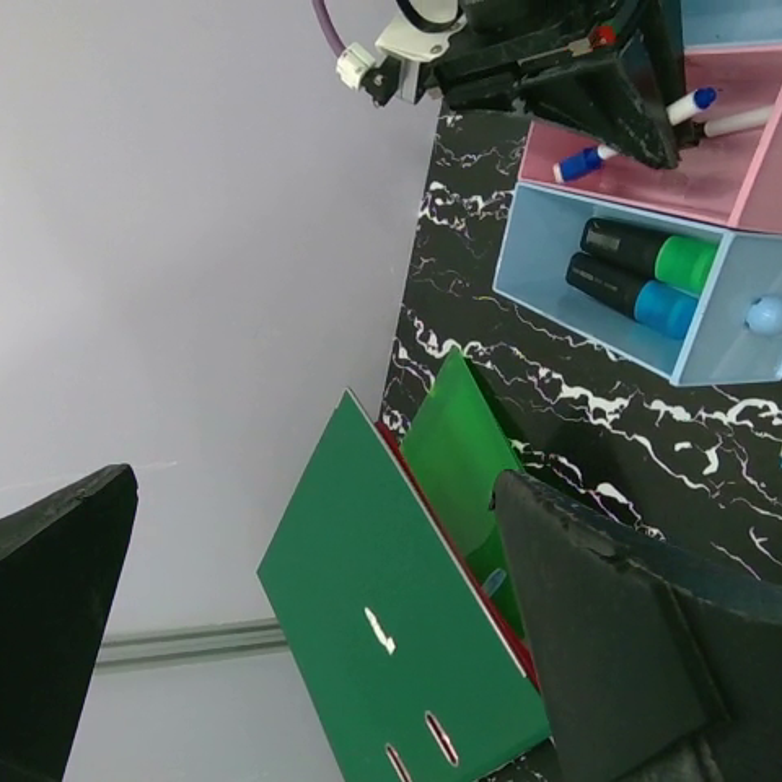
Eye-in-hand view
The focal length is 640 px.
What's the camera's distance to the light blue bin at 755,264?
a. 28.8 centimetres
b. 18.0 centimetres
a
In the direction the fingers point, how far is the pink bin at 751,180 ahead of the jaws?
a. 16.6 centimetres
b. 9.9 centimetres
a
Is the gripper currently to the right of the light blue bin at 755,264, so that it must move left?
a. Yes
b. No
b
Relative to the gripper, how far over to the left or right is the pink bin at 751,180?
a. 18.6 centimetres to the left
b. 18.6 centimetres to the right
b
